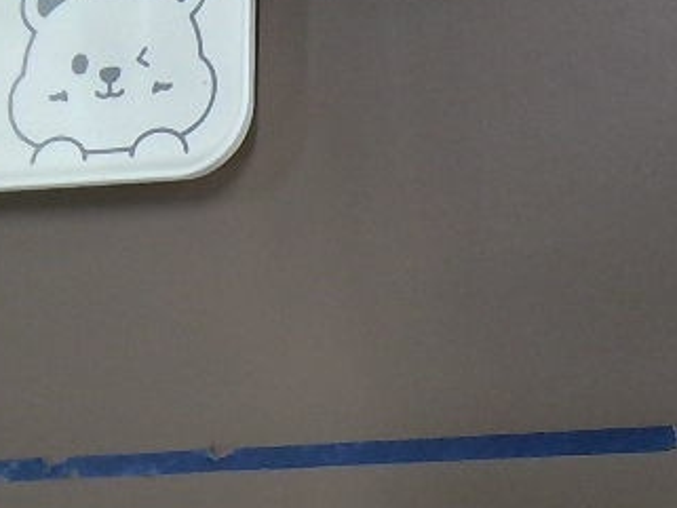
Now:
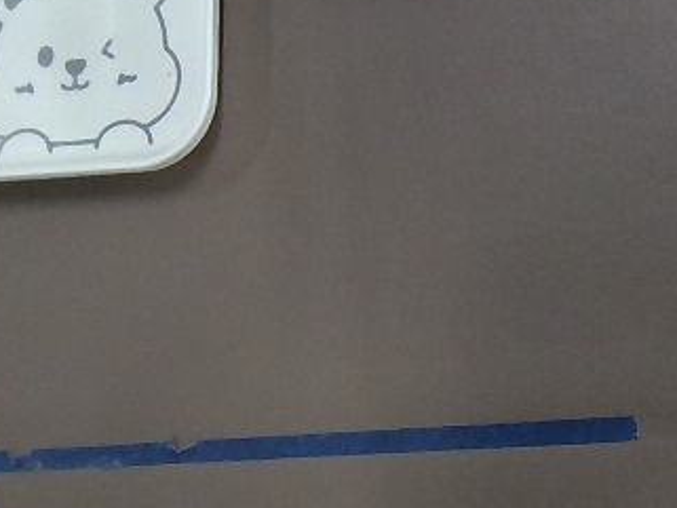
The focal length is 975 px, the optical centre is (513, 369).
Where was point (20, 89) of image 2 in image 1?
[54, 97]
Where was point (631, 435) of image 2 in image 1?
[670, 444]
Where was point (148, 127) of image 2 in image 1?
[184, 135]
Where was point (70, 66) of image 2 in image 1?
[105, 74]
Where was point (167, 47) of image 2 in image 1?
[203, 55]
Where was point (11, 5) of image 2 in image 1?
[44, 12]
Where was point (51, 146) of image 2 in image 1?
[86, 154]
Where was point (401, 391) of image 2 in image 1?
[439, 399]
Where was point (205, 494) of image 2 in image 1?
[242, 502]
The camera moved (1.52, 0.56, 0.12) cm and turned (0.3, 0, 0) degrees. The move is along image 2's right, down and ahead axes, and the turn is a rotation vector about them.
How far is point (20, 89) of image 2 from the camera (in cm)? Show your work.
In image 1: (54, 97)
Lens distortion: small
With the camera's turn undone = (54, 97) rotated by (-0.3, 0, 0) degrees = (55, 102)
Parallax in x = 55 - 20 = 35 px
Pixels from centre = 55 - 513 = -458 px
Depth = (focal length · move right - pixels from centre · move ahead) / parallax = (975 · 1.52 - (-458) · 0.12) / 35 = (1482 - (-54.96)) / 35 = 1536.96 / 35 = 43.9 cm
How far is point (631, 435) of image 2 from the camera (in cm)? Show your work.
In image 1: (670, 444)
Lens distortion: small
With the camera's turn undone = (670, 444) rotated by (-0.3, 0, 0) degrees = (670, 449)
Parallax in x = 670 - 631 = 39 px
Pixels from centre = 670 - 513 = 157 px
Depth = (focal length · move right - pixels from centre · move ahead) / parallax = (975 · 1.52 - 157 · 0.12) / 39 = (1482 - 18.84) / 39 = 1463.16 / 39 = 37.5 cm
